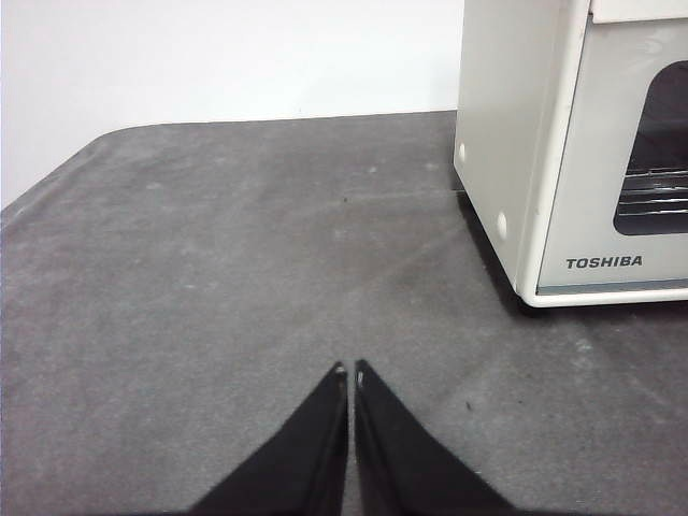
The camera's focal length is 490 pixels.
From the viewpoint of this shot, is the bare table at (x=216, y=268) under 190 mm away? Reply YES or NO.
NO
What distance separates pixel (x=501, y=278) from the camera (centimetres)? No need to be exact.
Roughly 35 cm.
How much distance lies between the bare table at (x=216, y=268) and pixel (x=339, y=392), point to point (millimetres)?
Best guess: 295 mm.
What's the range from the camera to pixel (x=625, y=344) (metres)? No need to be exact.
The camera is 0.29 m from pixel (x=625, y=344).
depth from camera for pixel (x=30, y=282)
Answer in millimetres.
Its depth is about 372 mm.
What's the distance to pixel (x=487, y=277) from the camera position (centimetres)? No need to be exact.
It's 35 cm away.
